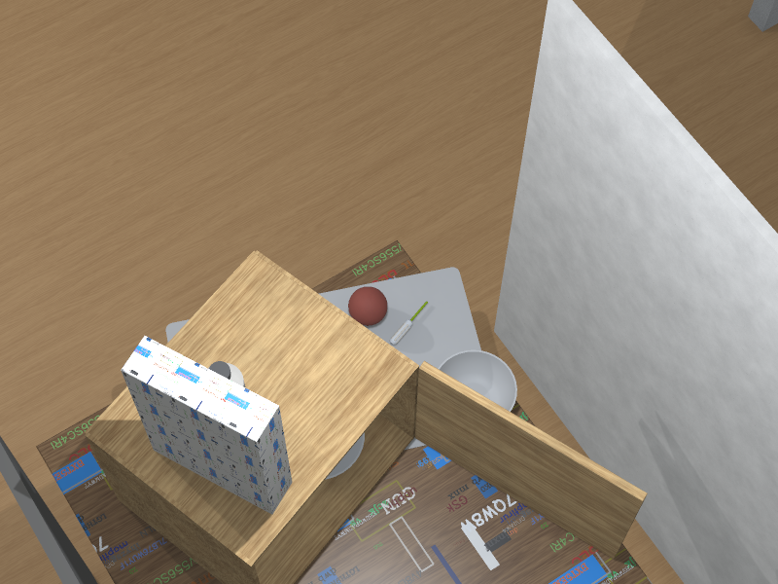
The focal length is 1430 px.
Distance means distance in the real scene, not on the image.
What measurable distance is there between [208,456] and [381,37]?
1.905 m

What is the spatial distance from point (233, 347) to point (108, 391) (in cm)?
113.5

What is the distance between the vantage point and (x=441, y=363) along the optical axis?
7.894 ft

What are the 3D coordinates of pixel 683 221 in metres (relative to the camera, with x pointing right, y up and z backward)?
(0.442, 0.106, -2.149)

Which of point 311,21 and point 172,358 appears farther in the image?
point 311,21

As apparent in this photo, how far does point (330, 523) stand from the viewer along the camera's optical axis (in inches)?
89.54

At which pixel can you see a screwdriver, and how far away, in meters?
(405, 327), 2.420 meters

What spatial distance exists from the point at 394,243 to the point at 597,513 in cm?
63.5

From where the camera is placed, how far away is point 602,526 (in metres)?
2.166

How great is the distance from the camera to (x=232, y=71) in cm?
354.1

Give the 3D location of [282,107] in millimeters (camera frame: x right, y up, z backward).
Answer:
(-260, 450, -3494)

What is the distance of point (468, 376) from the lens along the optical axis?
238.8 centimetres

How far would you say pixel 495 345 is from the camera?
10.532 feet

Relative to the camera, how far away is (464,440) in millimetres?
2218

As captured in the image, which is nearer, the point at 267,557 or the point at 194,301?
the point at 267,557

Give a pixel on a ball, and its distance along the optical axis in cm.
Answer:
(368, 306), 238.3 cm

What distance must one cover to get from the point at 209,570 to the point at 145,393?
20.54 inches

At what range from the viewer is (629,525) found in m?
2.098

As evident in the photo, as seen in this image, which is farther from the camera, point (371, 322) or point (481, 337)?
point (481, 337)
